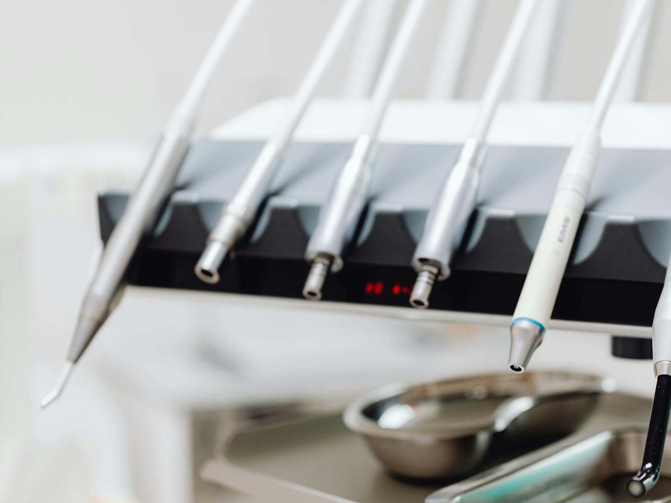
At its longest, the silver metal connector at (524, 342) measures roughly 0.027 meters.
The distance from the stainless steel bowl at (470, 418) to the dental instrument holder at (488, 239) is 0.244 meters.
The physical width of the black curved nozzle at (654, 437) comes out to 0.008 meters.
